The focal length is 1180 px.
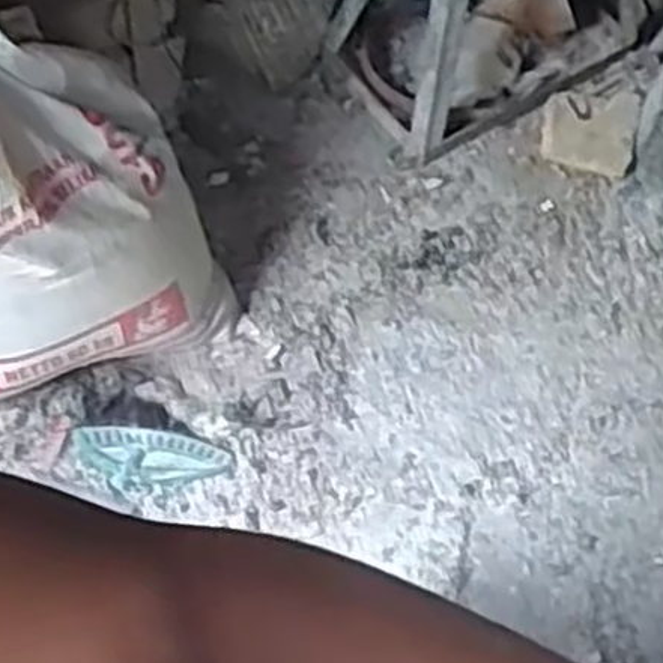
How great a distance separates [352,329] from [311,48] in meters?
0.473

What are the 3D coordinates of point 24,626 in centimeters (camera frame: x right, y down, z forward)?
(-9.0, 8.7, 34.5)

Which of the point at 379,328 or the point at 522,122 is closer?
the point at 379,328

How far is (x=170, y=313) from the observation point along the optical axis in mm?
1551

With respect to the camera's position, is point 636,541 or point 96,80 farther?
point 636,541

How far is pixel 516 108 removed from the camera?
1.923 m

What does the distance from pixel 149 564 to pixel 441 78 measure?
148.8 cm

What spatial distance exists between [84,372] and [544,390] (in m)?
0.650

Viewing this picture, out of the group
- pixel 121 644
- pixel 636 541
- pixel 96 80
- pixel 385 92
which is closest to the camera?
pixel 121 644

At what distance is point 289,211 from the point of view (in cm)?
177.7

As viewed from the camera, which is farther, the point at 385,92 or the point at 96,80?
the point at 385,92

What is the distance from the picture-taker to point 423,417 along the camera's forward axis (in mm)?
1650

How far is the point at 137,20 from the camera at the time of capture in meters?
1.613

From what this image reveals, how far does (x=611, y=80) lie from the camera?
1970mm

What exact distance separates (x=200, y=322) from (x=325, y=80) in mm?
505

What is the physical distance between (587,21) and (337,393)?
80.3cm

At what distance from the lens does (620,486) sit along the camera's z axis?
1.630 meters

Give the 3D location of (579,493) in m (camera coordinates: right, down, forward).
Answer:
(0.342, 0.224, 1.619)

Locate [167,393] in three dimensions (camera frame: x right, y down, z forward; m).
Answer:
(-0.228, 0.086, 1.637)

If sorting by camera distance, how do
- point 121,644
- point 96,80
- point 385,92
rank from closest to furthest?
1. point 121,644
2. point 96,80
3. point 385,92

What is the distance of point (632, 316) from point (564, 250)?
0.505ft

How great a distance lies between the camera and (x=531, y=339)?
174.0cm

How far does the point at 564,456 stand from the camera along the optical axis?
1646mm
